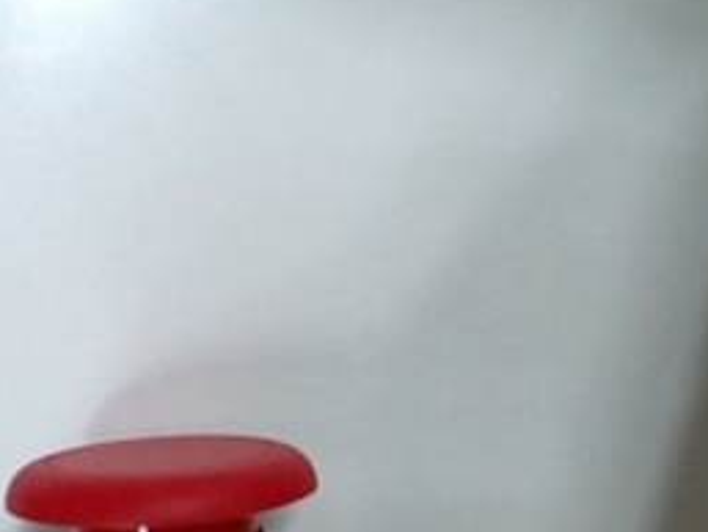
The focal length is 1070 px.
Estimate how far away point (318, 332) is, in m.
0.157
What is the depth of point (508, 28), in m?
0.153
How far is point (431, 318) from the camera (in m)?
0.159
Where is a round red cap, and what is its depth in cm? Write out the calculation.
Location: (158, 503)
Edges: (15, 513), (307, 495)
Size in the image = sqrt((307 - 15)^2 + (513 - 495)^2) = 293 px
Physical size: about 3.7 cm
Depth = focal length * physical size / size in the image = 1070 * 3.7 / 293 = 13.5 cm
